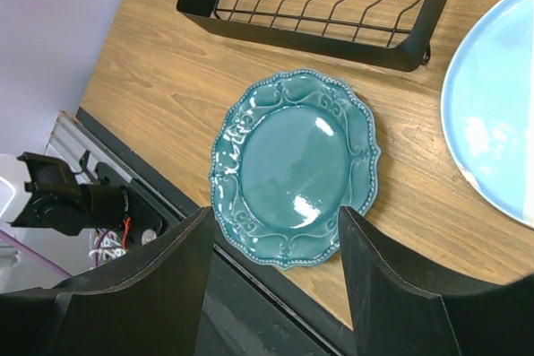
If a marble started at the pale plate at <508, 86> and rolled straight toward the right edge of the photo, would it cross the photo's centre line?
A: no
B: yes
A: no

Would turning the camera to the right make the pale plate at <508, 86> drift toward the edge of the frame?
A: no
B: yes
A: no

